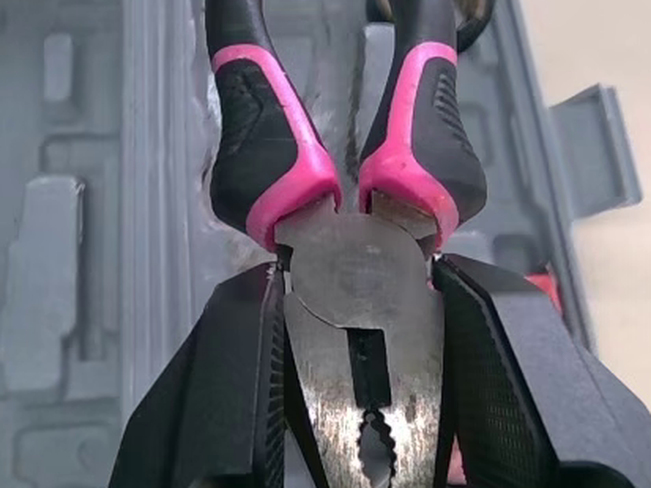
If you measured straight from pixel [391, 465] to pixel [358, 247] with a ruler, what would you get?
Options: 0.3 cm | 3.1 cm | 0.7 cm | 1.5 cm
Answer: 3.1 cm
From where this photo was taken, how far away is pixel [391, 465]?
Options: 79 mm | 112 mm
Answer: 79 mm
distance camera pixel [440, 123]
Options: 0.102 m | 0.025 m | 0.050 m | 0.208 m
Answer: 0.102 m
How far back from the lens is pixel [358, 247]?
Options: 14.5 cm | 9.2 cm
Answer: 9.2 cm
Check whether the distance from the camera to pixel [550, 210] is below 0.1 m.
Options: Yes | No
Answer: No
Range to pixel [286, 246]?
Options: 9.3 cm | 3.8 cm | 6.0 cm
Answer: 9.3 cm
